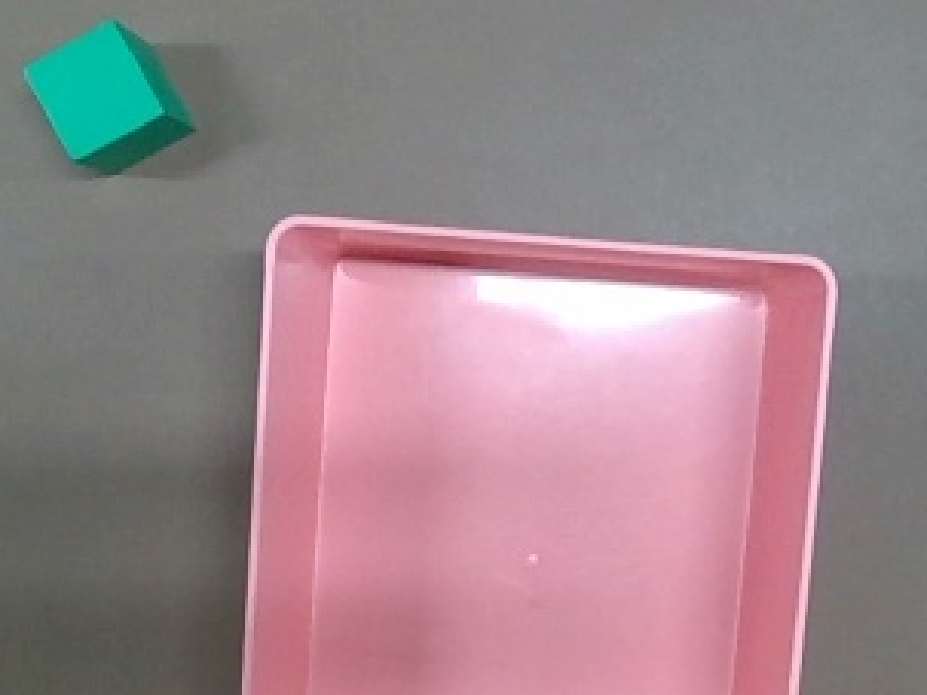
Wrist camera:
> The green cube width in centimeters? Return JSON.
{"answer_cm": 5.5}
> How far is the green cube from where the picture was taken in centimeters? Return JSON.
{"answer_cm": 54.7}
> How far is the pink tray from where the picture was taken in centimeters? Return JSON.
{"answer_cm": 61.0}
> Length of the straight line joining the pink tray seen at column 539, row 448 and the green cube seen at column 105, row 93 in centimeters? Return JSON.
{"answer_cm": 26.8}
